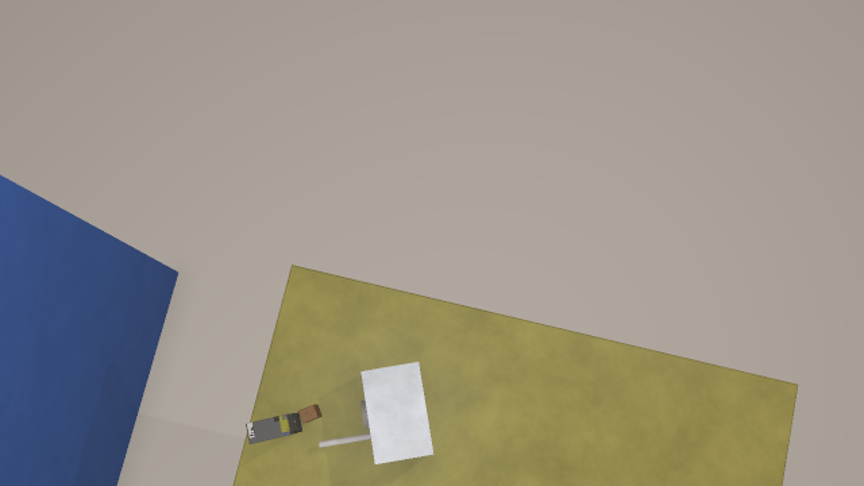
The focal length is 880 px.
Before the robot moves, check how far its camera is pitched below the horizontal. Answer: 80°.
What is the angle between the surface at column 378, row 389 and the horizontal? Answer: 0°.
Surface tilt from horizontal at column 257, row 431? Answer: 0°.
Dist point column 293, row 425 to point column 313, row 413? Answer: 3.4 cm.
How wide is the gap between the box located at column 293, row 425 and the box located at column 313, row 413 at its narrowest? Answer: 0.6 cm.
